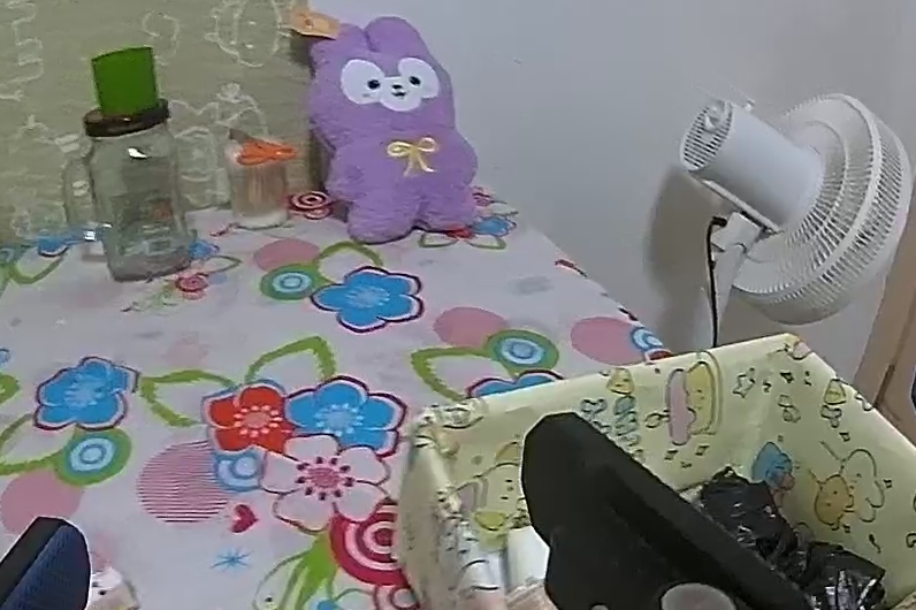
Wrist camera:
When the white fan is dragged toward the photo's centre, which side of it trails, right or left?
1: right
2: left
1
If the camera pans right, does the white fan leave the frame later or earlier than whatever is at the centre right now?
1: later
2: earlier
1
